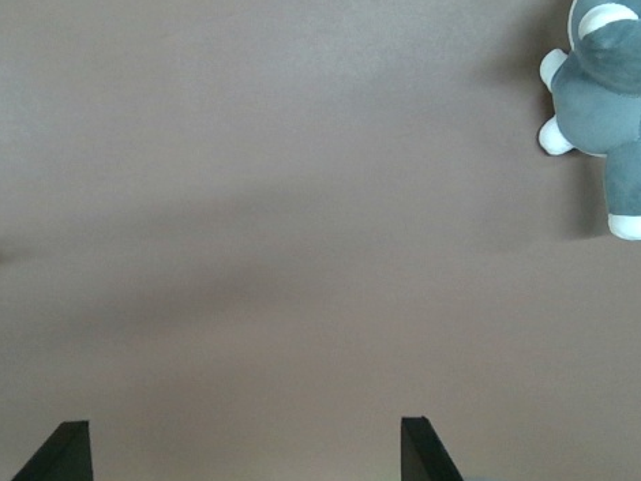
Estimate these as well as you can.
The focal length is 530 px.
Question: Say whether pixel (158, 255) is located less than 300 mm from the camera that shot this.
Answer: no

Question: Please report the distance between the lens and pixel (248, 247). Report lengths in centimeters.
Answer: 62.5 cm

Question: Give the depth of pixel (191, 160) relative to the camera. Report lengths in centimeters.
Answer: 59.8 cm

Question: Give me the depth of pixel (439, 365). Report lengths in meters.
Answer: 0.668 m

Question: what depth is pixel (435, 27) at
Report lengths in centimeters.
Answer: 57.3 cm

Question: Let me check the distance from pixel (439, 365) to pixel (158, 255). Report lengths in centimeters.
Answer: 37.1 cm

